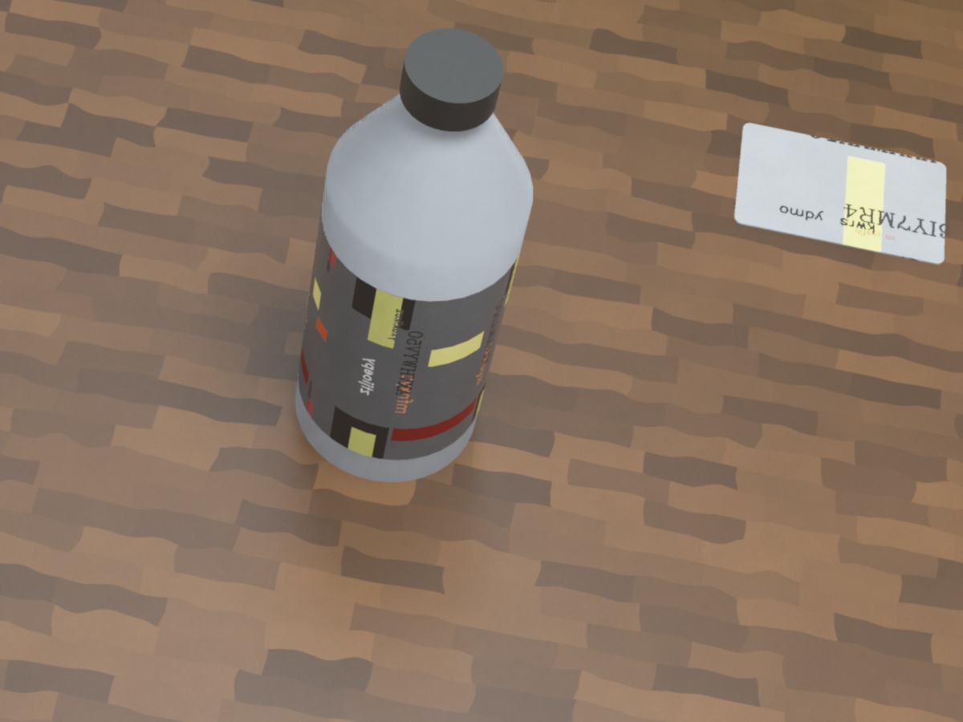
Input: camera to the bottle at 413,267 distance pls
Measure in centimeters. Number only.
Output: 70.4
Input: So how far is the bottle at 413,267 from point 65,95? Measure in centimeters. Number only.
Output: 24.4
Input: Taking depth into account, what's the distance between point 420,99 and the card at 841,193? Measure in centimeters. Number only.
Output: 29.5
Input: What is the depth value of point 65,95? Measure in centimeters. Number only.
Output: 88.8
